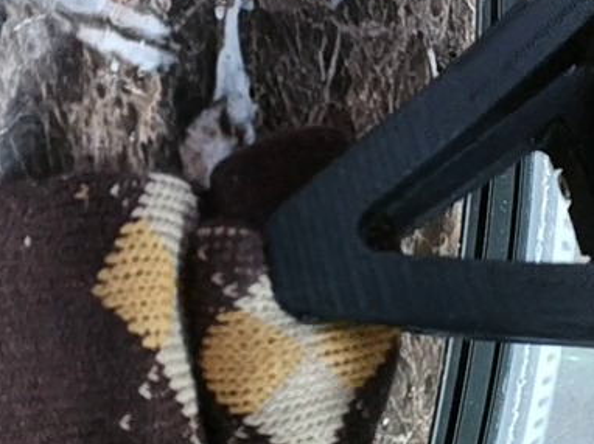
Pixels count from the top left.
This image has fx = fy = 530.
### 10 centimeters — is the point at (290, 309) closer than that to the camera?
yep

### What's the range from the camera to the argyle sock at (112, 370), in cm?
The argyle sock at (112, 370) sits 6.6 centimeters from the camera.

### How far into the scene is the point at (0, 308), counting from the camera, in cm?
Along the camera's viewing axis, the point at (0, 308) is 6.1 centimeters out.

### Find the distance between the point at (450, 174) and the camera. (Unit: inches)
Seen from the camera, the point at (450, 174) lies at a depth of 3.3 inches.

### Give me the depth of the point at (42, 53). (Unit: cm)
Seen from the camera, the point at (42, 53) lies at a depth of 6.9 centimeters.

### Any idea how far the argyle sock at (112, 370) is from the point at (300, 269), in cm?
Taking depth into account, the argyle sock at (112, 370) and the point at (300, 269) are 3.0 centimeters apart.

